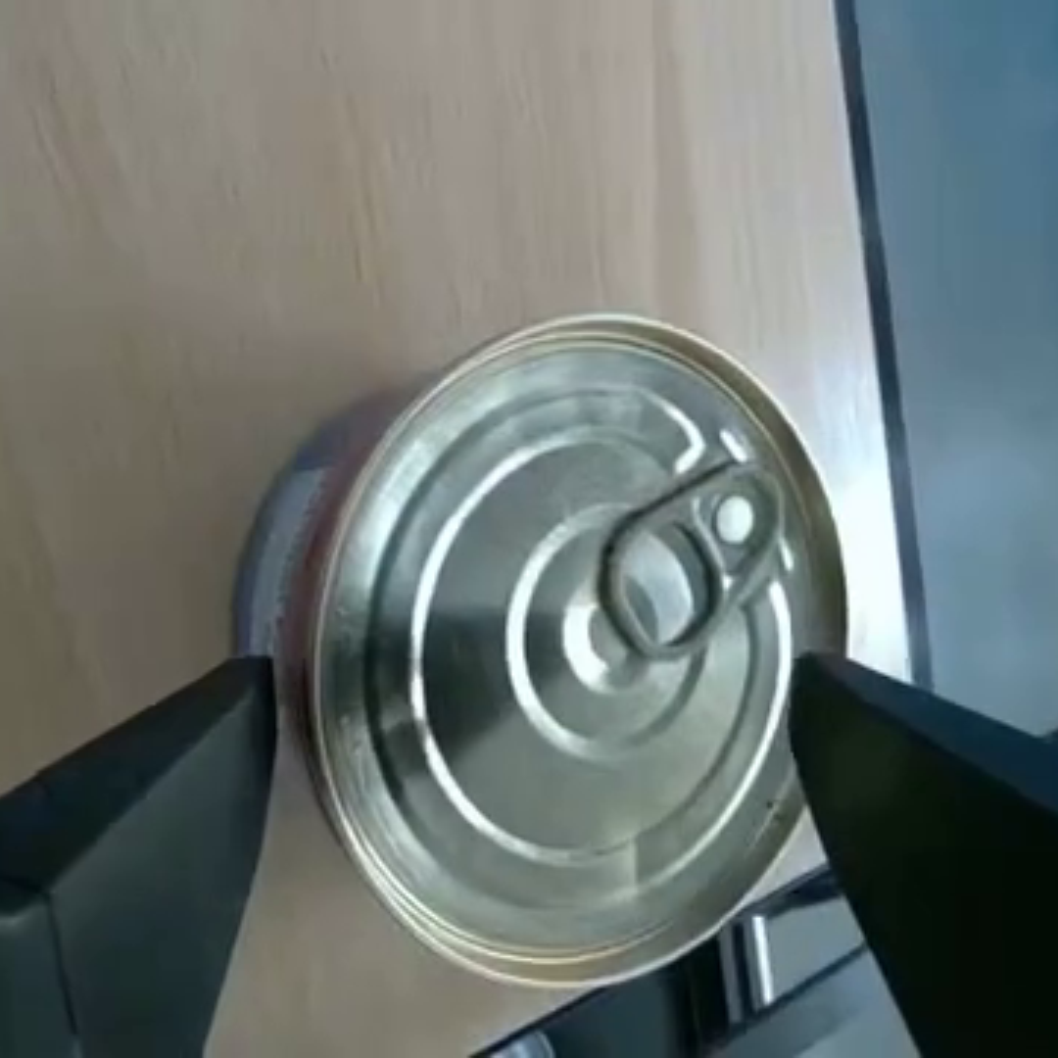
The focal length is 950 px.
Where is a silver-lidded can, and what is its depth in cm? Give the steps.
Location: (571, 639)
Opposite edges: (479, 975), (637, 318)
Size in the image = sqrt((637 - 479)**2 + (975 - 318)**2) = 676 px
Physical size ~ 8.1 cm
Depth = focal length * physical size / size in the image = 950 * 8.1 / 676 = 11.4 cm
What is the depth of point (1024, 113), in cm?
190.0
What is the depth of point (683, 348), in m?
0.123
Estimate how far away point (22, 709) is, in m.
0.127
